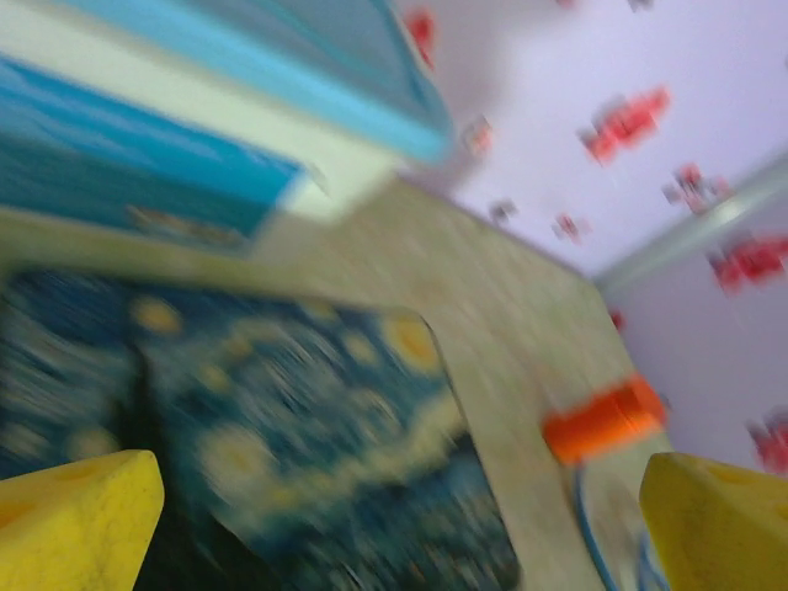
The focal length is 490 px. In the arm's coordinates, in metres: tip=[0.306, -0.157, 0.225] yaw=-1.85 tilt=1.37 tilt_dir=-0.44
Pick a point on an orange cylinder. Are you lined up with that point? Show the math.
Orange cylinder: pixel (624, 413)
Spot straight below the gripper: (172, 585)
Offset right in the image ≈ 0.354 m
Offset up in the image ≈ 0.205 m
Image right, in the arm's axes = (cos(yaw), sin(yaw)) = (cos(-1.85), sin(-1.85)) = (-0.276, -0.961)
Image up, in the arm's axes = (-sin(yaw), cos(yaw)) = (0.961, -0.276)
Move = offset right * image right + offset up * image up = 0.354 * (-0.276, -0.961) + 0.205 * (0.961, -0.276) = (0.099, -0.397) m
Goal = tip + move = (0.306, -0.157) + (0.099, -0.397) = (0.405, -0.554) m
Length of the move = sqrt(0.099^2 + (-0.397)^2) = 0.409 m
Lined up (within 0.02 m)? 0.409 >= 0.02, so no
